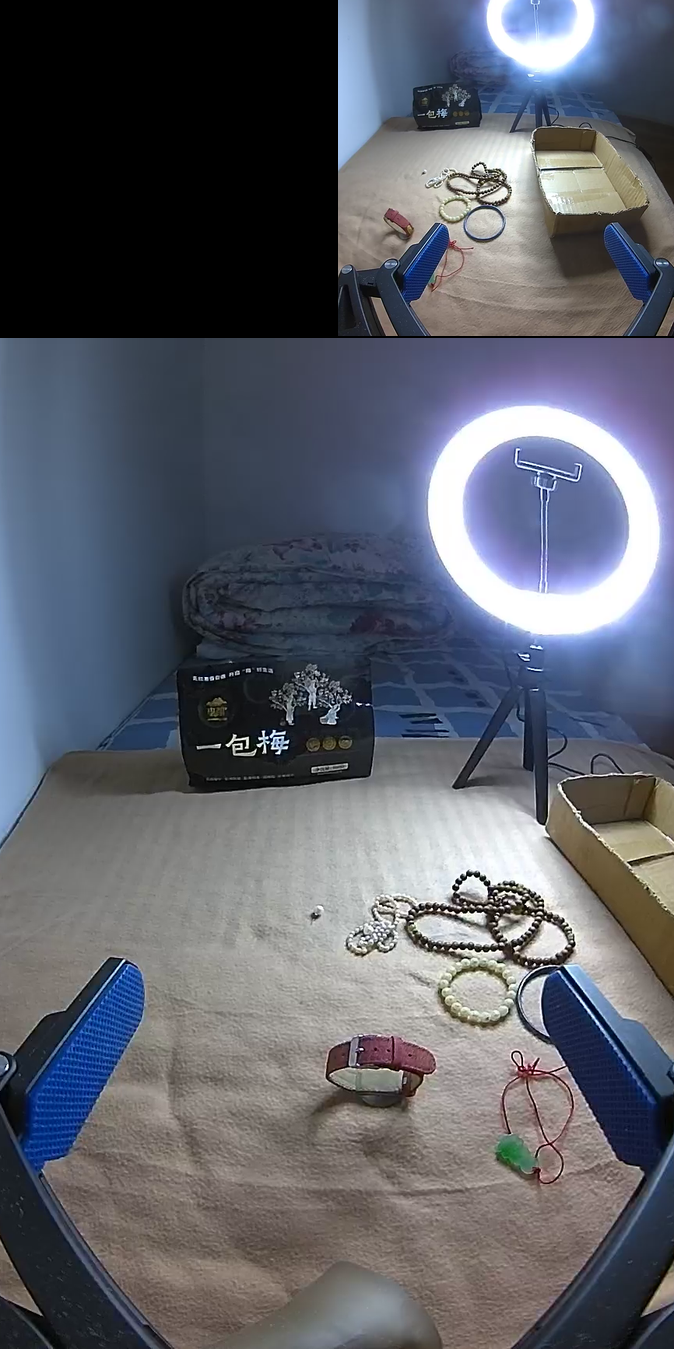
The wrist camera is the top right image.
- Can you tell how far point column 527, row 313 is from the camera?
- Looks like 17.8cm.
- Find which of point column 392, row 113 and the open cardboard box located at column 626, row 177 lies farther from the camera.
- Point column 392, row 113 is further.
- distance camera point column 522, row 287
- Maybe 20.7cm.
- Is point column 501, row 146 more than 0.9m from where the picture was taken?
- Nope.
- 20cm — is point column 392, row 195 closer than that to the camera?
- Nope.
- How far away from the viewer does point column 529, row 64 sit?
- Depth: 41.3cm.
